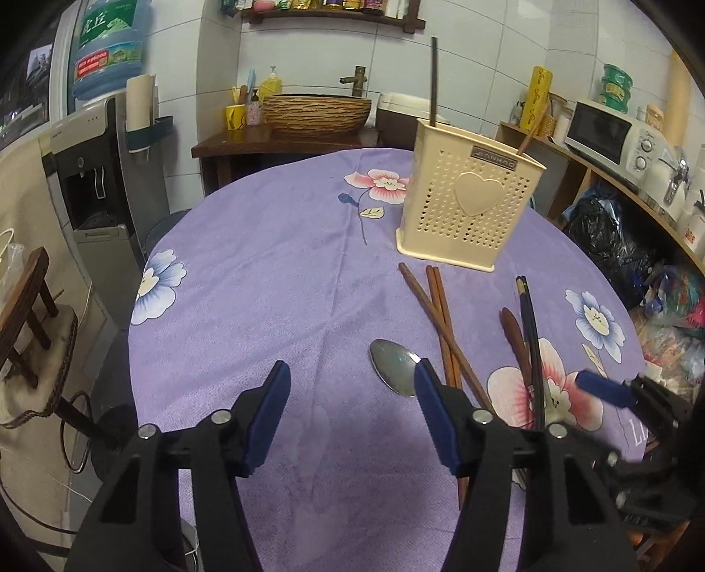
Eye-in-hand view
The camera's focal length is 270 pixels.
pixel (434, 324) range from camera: 0.24 m
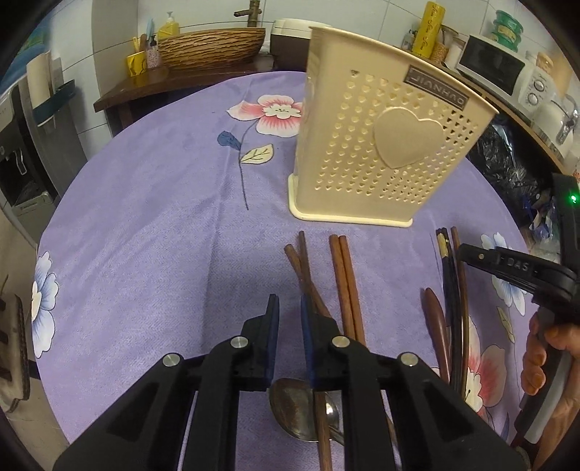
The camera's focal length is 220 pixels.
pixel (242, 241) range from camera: 0.17 m
